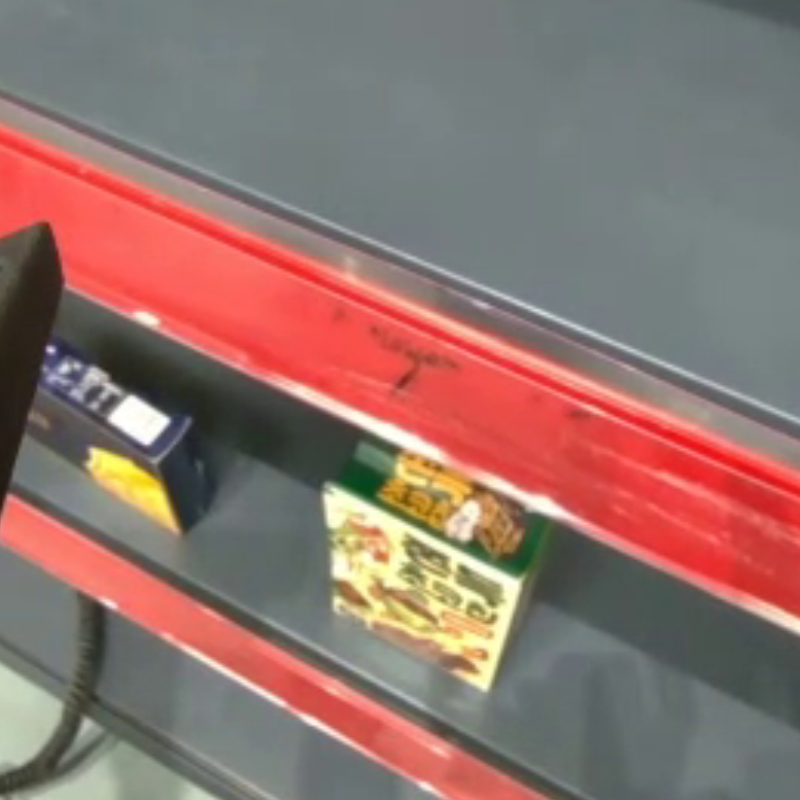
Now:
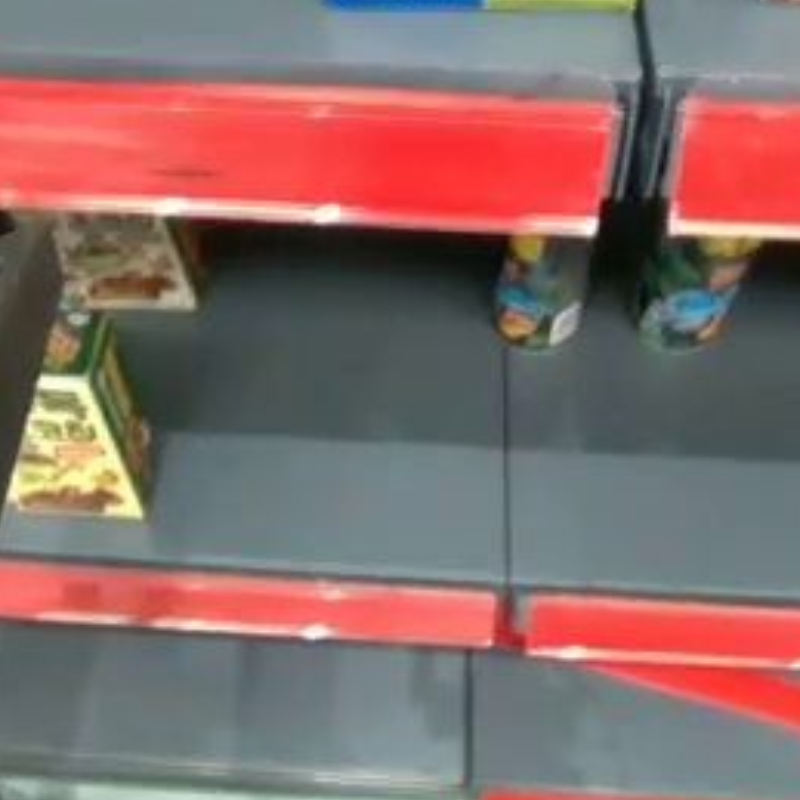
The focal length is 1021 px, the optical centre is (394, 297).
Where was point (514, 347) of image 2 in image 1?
out of view
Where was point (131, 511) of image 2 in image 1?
[479, 682]
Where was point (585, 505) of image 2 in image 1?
out of view
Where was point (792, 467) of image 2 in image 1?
out of view
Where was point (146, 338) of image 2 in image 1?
hidden
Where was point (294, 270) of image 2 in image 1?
hidden
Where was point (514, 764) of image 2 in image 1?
out of view
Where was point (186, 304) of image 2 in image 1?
hidden
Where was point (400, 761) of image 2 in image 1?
out of view
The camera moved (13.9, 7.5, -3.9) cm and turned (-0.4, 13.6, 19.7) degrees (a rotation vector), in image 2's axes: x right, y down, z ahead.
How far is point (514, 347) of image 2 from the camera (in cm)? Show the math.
Match in image 1: out of view, so can't triangulate
Estimated depth ~ 66.8 cm
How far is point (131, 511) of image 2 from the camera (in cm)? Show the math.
Match in image 1: (479, 682)
Lens distortion: small
Without the rotation = (479, 682) rotated by (0.4, -13.6, -19.7) degrees = (364, 662)
Shift in x = 364 - 131 = 233 px
Pixels from centre = 364 - 394 = -30 px
Depth = (focal length * move right - pixels from centre * move ahead) / shift = (1021 * 13.9 - (-30) * (-3.9)) / 233 = (14191.9 - 117) / 233 = 14074.9 / 233 = 60.4 cm
